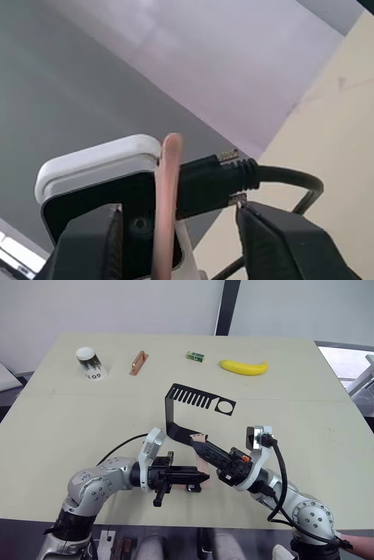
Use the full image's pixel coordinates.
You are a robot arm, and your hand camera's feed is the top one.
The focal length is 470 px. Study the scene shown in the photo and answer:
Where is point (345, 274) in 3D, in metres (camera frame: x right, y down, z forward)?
(0.022, 0.019, 0.069)

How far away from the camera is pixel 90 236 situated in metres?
0.07

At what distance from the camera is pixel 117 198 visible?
5.87 inches

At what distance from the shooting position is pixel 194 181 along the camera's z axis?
15.8 cm

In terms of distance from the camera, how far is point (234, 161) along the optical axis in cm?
16.3

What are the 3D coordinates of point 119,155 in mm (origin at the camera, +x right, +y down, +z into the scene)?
(-22, 5, 150)

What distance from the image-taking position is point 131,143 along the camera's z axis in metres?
0.16

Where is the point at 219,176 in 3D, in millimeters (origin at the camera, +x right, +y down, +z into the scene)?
(11, 12, 160)

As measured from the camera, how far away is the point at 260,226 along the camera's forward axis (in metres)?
0.09

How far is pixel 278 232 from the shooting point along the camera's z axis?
0.08 m

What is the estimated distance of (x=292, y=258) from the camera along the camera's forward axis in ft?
0.23

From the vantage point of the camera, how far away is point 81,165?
15.0cm
